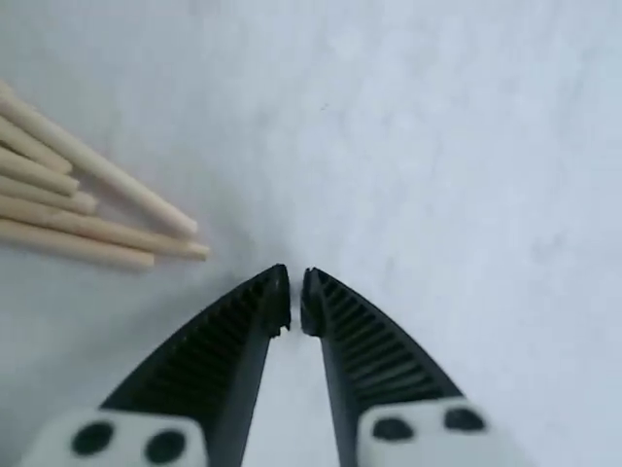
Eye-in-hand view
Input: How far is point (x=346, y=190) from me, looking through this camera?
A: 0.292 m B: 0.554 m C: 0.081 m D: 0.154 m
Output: D
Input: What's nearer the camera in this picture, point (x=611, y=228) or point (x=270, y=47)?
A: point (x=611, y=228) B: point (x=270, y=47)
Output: B
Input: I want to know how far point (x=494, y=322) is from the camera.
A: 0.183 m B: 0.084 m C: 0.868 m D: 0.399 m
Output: A
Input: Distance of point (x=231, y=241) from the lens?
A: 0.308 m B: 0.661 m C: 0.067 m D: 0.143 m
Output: D
